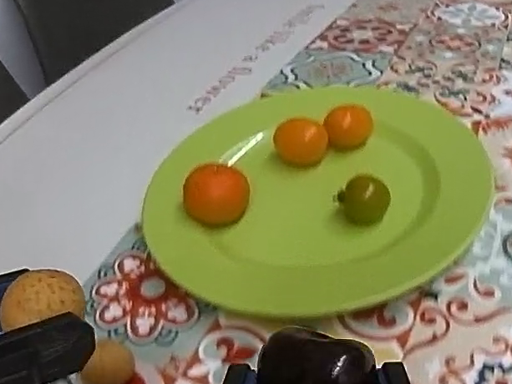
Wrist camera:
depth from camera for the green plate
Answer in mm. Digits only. 289
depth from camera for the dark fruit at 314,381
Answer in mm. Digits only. 112
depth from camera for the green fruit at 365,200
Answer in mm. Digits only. 288
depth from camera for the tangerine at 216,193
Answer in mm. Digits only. 299
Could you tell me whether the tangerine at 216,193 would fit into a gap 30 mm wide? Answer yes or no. No
